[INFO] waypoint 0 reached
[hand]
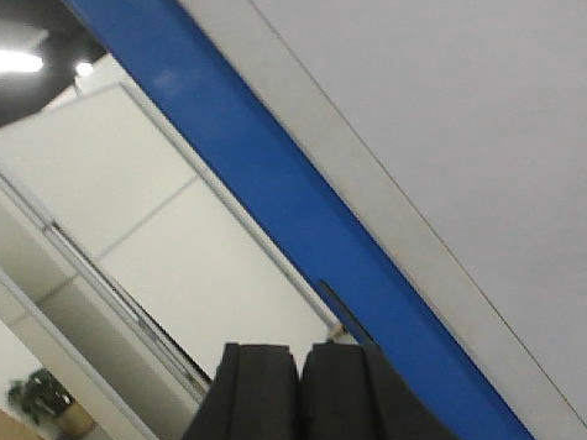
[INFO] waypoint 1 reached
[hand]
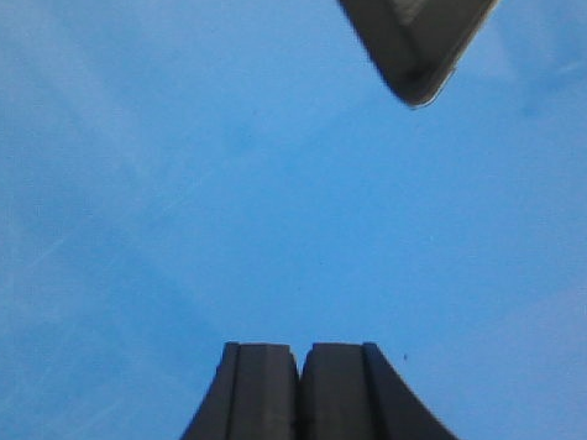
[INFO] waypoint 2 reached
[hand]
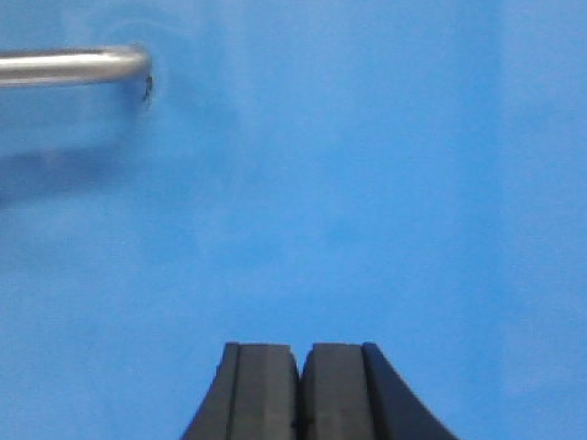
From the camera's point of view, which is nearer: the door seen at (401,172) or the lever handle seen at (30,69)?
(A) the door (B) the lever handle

(B) the lever handle

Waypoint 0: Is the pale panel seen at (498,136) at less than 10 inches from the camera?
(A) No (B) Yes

(A) No

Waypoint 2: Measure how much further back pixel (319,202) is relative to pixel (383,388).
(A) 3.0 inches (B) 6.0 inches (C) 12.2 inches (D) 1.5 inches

(C) 12.2 inches

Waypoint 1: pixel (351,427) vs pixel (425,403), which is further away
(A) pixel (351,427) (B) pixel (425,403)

(B) pixel (425,403)

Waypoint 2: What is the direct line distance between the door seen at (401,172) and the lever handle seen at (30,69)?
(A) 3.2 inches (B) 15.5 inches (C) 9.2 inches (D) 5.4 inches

(C) 9.2 inches

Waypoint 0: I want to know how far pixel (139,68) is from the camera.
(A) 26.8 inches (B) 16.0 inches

(B) 16.0 inches

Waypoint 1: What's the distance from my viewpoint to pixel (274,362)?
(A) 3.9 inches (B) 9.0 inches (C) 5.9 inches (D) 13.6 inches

(A) 3.9 inches

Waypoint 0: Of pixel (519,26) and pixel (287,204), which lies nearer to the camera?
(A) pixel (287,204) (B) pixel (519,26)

(B) pixel (519,26)

